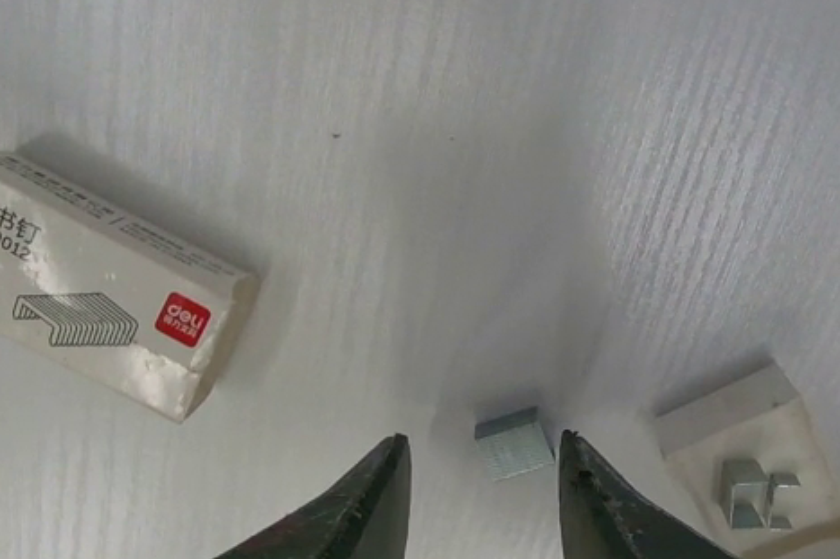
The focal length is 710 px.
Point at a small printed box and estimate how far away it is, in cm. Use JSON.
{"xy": [53, 266], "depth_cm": 12.9}
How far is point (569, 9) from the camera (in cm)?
12.4
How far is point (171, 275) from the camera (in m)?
0.131
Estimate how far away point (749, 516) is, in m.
0.163
